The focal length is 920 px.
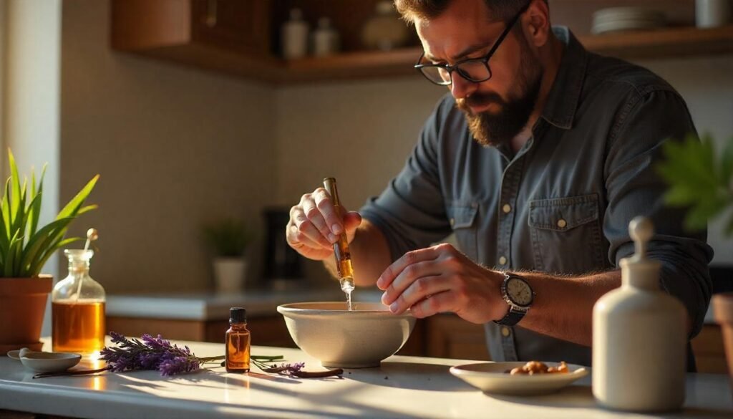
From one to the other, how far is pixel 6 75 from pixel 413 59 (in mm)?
1462

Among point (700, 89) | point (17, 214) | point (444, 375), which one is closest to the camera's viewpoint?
point (444, 375)

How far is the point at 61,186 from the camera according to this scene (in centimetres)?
304

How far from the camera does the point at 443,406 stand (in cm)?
114

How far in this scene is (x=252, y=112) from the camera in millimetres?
4016

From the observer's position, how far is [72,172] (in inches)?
122

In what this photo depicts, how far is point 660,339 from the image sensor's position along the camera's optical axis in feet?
3.42

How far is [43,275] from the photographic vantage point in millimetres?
1788

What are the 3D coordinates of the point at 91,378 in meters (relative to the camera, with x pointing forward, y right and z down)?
(1.39, -0.42, 0.26)

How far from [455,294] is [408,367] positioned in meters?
0.22

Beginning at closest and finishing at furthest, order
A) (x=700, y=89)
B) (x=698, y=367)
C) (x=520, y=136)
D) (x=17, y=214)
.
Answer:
(x=17, y=214)
(x=520, y=136)
(x=698, y=367)
(x=700, y=89)

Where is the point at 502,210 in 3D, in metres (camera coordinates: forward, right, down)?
(2.05, 0.30, 0.00)

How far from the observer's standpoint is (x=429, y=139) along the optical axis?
2301 mm

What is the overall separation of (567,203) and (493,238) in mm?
240

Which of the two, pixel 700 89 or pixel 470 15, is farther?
pixel 700 89

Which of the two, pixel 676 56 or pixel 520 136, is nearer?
pixel 520 136

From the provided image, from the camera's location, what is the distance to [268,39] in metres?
3.77

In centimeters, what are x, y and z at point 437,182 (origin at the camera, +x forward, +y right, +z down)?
(230, 18, -7)

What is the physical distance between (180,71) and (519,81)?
197cm

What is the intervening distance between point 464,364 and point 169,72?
2.56 metres

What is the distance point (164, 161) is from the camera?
352 cm

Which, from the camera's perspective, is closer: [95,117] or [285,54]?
[95,117]

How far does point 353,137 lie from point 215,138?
0.60 m
